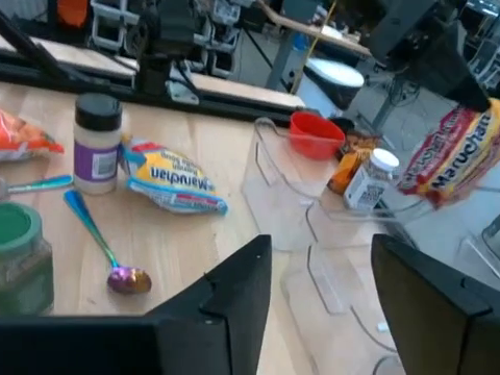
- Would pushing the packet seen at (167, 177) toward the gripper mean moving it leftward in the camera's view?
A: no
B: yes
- A
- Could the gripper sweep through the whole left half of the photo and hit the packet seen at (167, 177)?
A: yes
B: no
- A
